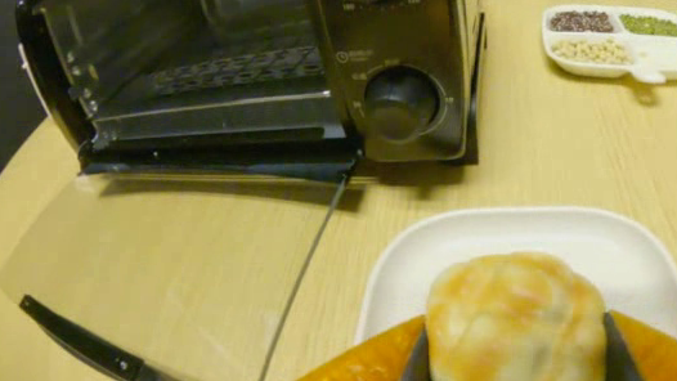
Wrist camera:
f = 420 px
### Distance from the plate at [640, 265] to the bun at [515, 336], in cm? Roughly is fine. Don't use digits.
Ten centimetres

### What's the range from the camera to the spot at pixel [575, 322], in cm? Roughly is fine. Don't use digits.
Twelve centimetres

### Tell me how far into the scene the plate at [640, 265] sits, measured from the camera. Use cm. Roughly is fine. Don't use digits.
Sixteen centimetres

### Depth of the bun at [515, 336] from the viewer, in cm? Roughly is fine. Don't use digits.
Eleven centimetres

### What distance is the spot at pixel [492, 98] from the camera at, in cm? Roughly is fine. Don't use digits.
Thirty centimetres

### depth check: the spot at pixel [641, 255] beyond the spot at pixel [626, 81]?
Nope

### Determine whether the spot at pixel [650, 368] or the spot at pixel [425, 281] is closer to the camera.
The spot at pixel [650, 368]

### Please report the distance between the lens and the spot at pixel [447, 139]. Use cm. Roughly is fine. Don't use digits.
Twenty-two centimetres

